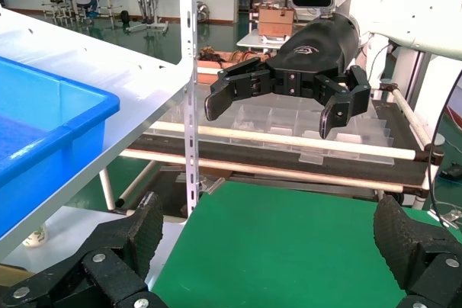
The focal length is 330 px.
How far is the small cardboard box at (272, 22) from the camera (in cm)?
324.3
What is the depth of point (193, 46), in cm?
58.3
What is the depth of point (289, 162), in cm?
98.5
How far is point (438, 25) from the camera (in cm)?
49.4
